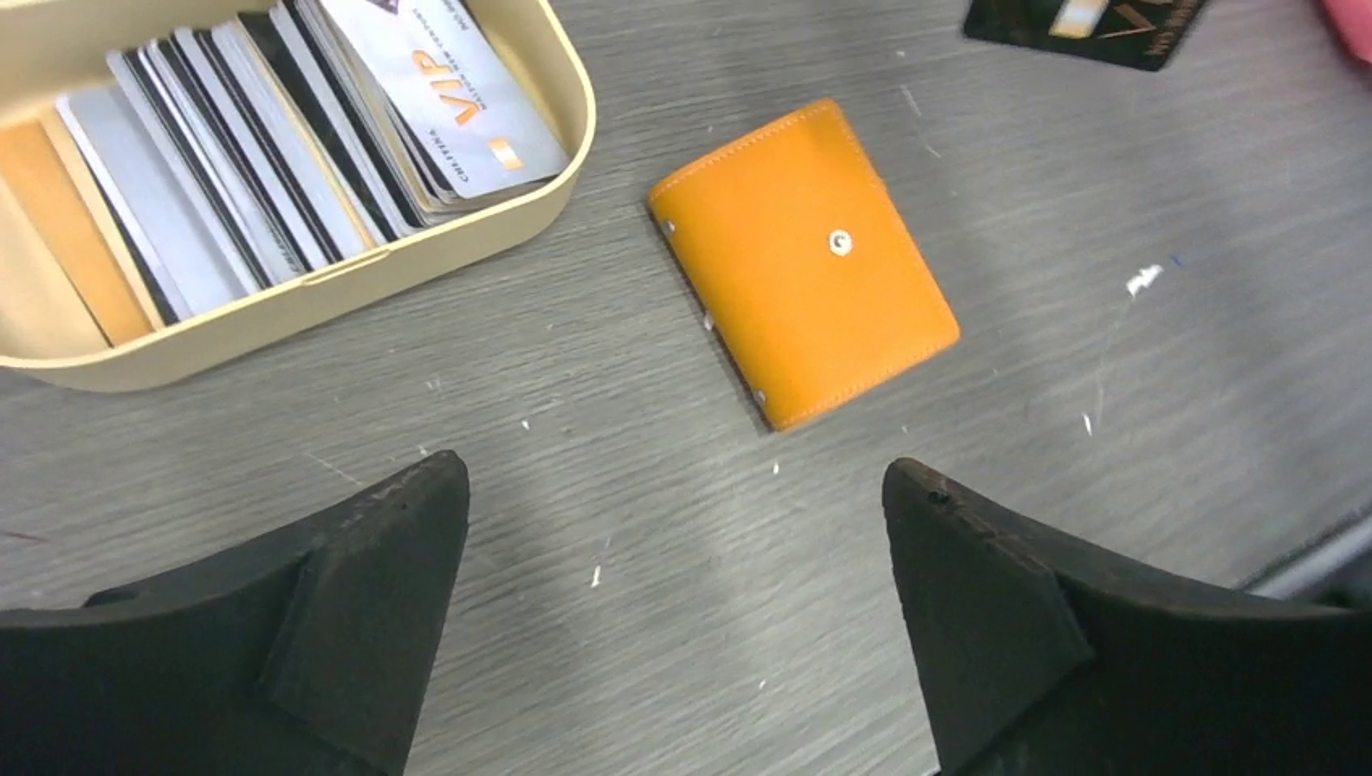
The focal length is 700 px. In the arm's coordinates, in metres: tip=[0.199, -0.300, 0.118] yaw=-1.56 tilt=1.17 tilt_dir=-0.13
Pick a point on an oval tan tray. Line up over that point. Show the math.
Oval tan tray: at (59, 33)
Spot straight below the gripper: (582, 519)
Error right in the picture ≈ -0.162 m
Error up in the picture ≈ 0.127 m
Picture right, in the arm's axes = (cos(yaw), sin(yaw)) = (cos(-1.56), sin(-1.56)) = (0.011, -1.000)
Picture up, in the arm's axes = (-sin(yaw), cos(yaw)) = (1.000, 0.011)
Move = error right × picture right + error up × picture up = -0.162 × (0.011, -1.000) + 0.127 × (1.000, 0.011) = (0.125, 0.163) m
Goal = tip + move = (0.199, -0.300) + (0.125, 0.163) = (0.324, -0.137) m
Distance to move = √(0.125² + 0.163²) = 0.205 m
Already lined up (within 0.02 m)? 0.205 ≥ 0.02, so no
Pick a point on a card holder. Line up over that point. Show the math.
Card holder: at (779, 219)
Spot straight below the gripper: (582, 519)
Error right in the picture ≈ 0.060 m
Error up in the picture ≈ 0.107 m
Picture right, in the arm's axes = (cos(yaw), sin(yaw)) = (cos(-1.56), sin(-1.56)) = (0.011, -1.000)
Picture up, in the arm's axes = (-sin(yaw), cos(yaw)) = (1.000, 0.011)
Move = error right × picture right + error up × picture up = 0.060 × (0.011, -1.000) + 0.107 × (1.000, 0.011) = (0.108, -0.059) m
Goal = tip + move = (0.199, -0.300) + (0.108, -0.059) = (0.307, -0.359) m
Distance to move = √(0.108² + (-0.059)²) = 0.123 m
Already lined up (within 0.02 m)? 0.123 ≥ 0.02, so no
